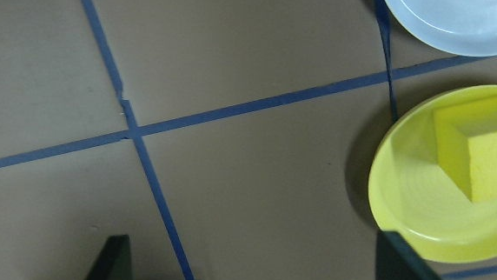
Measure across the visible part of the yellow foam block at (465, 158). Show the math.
Real size: about 7.6 cm
Endpoints: (465, 103), (465, 194)
Size in the image = 194 - 103 = 91 px
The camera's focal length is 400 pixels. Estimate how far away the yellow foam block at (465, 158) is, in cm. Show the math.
Distance from the camera = focal length * real size / size in the image = 400 * 7.6 / 91 = 33.4 cm
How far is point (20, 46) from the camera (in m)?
0.371
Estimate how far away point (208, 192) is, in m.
0.413
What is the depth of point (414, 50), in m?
0.349
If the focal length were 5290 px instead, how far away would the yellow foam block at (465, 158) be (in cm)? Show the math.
Distance from the camera = focal length * real size / size in the image = 5290 * 7.6 / 91 = 441.8 cm
